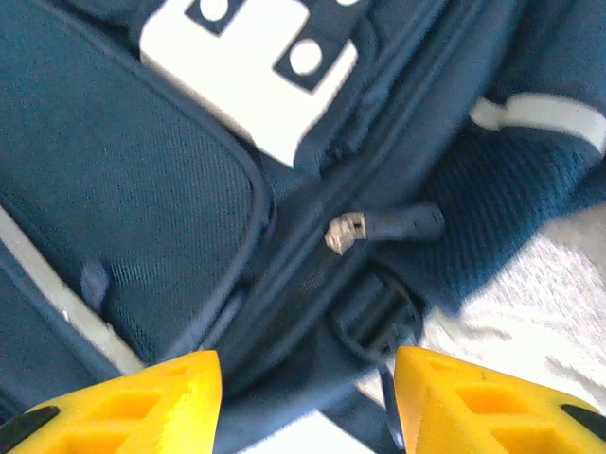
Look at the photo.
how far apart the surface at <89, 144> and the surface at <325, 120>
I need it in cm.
It comes to 12.1 cm.
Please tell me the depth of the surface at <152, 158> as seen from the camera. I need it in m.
Somewhere near 0.167 m.
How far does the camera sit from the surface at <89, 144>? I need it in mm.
The depth is 183 mm.
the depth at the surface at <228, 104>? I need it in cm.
Around 16.4 cm.
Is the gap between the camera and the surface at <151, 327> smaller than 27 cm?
Yep
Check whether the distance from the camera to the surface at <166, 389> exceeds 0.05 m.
Yep
